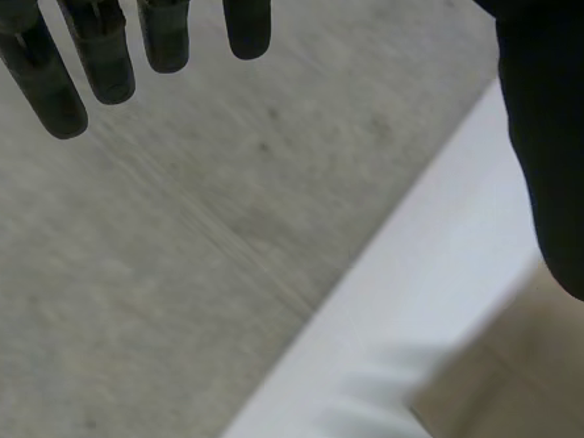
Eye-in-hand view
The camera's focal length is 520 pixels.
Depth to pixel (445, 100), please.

62.4 centimetres.

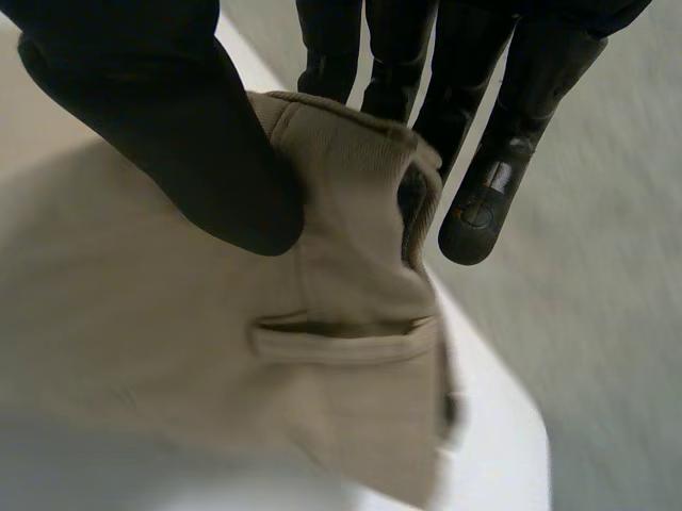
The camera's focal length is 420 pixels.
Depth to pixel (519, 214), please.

59.5 centimetres.

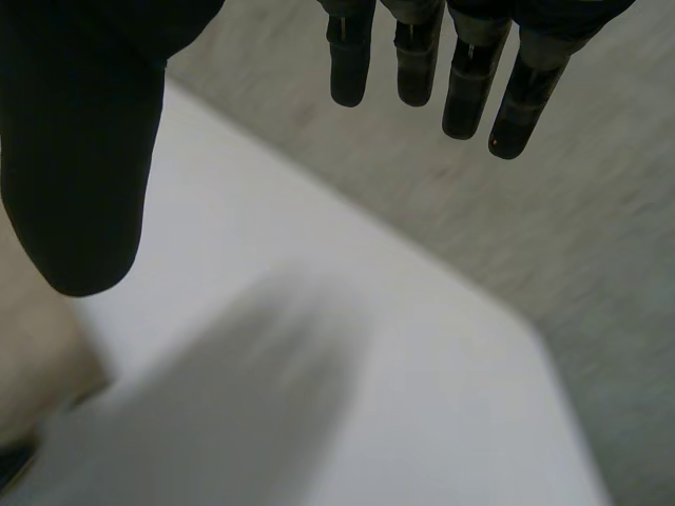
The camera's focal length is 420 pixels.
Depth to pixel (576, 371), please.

61.3 centimetres.

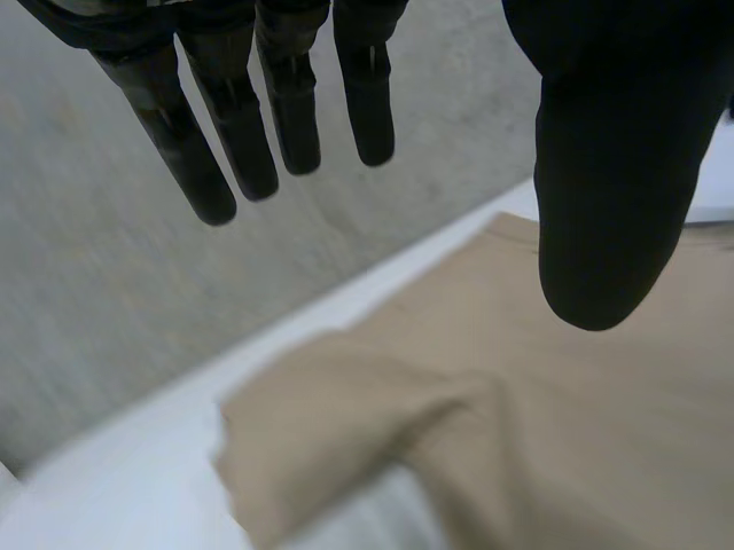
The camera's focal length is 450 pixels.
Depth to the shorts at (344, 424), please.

38.9 centimetres.

